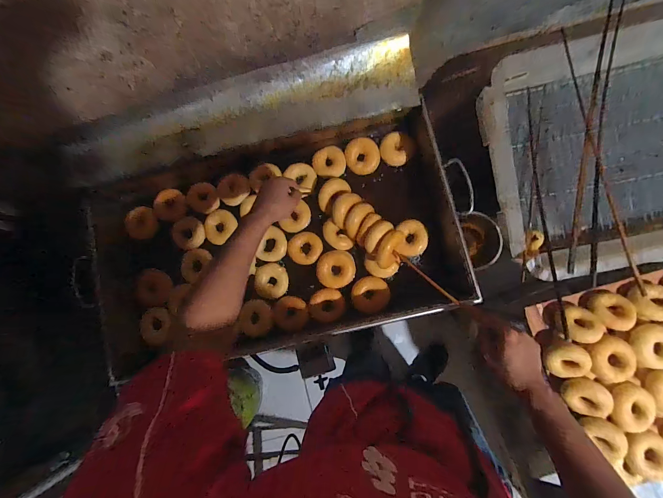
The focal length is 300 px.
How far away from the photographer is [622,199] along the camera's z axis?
2.393 feet

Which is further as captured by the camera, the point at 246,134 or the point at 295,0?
the point at 246,134

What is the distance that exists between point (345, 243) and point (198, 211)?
402mm

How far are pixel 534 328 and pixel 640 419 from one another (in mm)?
246

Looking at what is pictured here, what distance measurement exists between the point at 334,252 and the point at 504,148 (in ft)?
1.437

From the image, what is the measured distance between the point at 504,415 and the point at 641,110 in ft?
3.760

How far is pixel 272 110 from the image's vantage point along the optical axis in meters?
0.700

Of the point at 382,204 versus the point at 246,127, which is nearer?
the point at 246,127

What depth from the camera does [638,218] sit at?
712mm

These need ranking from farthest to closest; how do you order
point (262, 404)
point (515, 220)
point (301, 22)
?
point (262, 404) > point (515, 220) > point (301, 22)

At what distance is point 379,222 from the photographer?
0.706m

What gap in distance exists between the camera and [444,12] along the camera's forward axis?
0.621 meters

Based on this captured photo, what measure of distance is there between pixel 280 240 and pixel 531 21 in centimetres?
76.7

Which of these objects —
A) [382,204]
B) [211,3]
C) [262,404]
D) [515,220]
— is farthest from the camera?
[262,404]

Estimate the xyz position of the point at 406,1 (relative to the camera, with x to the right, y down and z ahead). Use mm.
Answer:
(143, -470, 573)

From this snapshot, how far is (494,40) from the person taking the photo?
70.9cm

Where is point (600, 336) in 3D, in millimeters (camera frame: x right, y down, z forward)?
(573, 185, 642)

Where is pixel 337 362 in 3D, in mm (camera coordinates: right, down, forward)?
(23, 451, 1197)

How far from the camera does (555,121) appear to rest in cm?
72.1

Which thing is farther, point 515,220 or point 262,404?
point 262,404

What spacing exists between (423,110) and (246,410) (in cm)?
120.7

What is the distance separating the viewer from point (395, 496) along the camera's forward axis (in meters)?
0.282

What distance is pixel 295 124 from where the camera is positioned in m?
0.727
